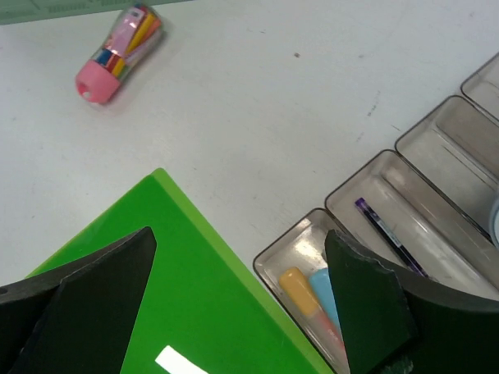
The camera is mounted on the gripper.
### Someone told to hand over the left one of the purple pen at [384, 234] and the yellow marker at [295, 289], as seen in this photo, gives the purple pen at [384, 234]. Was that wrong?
yes

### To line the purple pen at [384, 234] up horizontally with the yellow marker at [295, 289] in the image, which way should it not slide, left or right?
right

